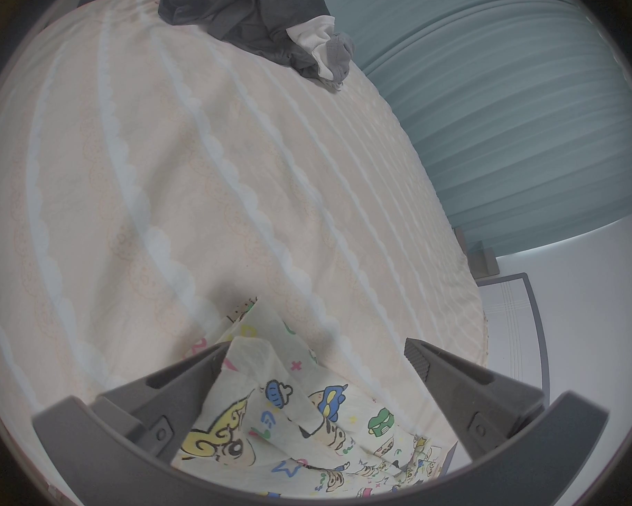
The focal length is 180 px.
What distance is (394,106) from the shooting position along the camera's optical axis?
3.204 feet

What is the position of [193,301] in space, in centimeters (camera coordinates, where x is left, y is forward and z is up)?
(7.9, 10.0, -3.1)

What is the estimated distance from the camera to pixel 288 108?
21.2cm

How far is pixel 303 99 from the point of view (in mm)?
245

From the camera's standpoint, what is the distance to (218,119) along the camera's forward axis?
13.8 centimetres

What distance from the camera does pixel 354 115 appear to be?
36.8 centimetres

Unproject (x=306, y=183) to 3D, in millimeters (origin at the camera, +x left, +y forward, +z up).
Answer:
(11, 194, 78)

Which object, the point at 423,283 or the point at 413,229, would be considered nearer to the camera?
the point at 423,283

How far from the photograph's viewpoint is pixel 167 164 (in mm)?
104

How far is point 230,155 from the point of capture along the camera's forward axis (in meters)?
0.14

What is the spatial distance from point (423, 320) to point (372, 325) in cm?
19.6

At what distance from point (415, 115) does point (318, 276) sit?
1.41 metres

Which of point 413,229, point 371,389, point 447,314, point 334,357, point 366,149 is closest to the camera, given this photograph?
point 334,357

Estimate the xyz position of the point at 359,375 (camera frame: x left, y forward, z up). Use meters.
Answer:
(-0.048, 0.174, -0.138)

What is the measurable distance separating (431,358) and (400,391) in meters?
0.25

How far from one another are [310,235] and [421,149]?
53.82 inches

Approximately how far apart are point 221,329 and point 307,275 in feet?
0.28

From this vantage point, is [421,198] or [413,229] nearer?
[413,229]

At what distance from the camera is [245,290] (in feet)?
0.41

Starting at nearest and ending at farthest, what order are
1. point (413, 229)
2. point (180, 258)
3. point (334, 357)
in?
point (180, 258)
point (334, 357)
point (413, 229)

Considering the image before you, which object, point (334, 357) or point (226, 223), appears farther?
point (334, 357)

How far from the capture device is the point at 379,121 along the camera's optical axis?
50.8cm

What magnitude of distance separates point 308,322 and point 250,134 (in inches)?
7.63
